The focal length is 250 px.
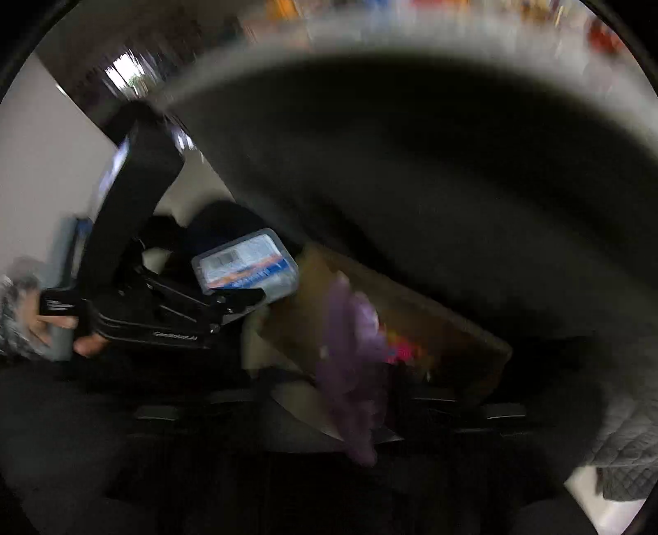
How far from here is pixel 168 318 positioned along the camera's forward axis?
12.1 cm

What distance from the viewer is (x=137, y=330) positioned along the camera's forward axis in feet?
0.325

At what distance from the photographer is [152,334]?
10.6 cm

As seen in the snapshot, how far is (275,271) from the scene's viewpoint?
0.218 metres

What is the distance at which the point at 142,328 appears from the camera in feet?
0.336
